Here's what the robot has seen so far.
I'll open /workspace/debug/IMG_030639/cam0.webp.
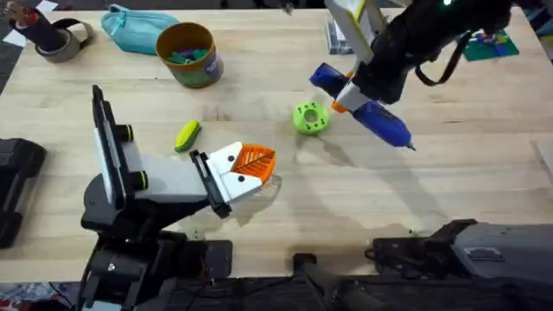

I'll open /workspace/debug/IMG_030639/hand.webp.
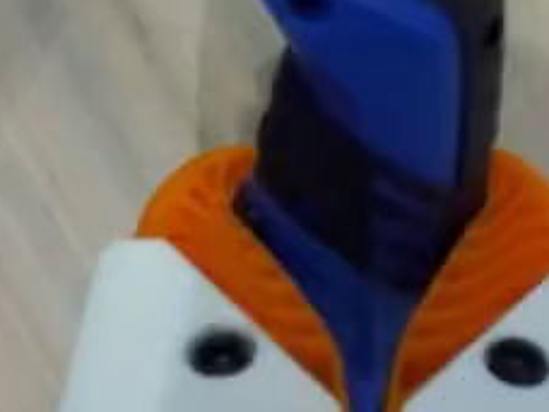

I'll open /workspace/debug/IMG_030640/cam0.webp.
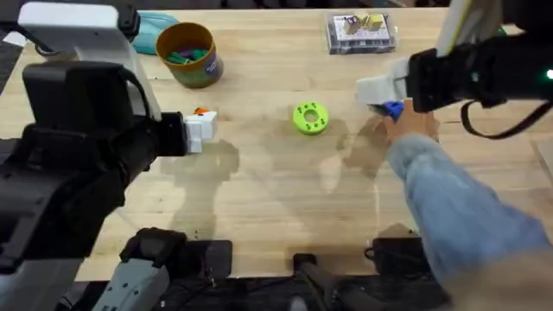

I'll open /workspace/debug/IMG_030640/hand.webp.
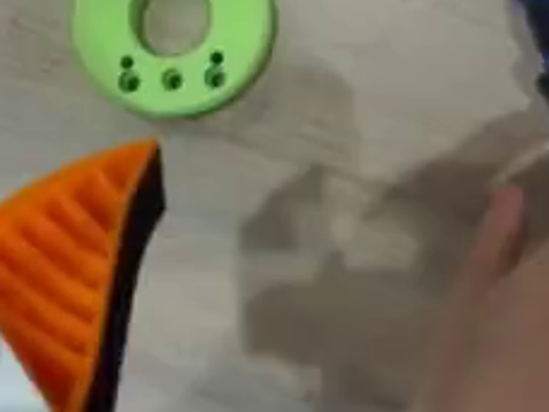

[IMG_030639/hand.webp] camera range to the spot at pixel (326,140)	6.4 in
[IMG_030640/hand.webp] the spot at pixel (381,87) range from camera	15.8 in
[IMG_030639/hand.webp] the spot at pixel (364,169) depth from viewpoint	6.4 in
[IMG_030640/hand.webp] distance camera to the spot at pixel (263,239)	16.4 in
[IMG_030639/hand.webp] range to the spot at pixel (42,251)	15.3 in
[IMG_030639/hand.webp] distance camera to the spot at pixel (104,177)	14.8 in
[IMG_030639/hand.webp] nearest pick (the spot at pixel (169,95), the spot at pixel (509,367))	the spot at pixel (509,367)
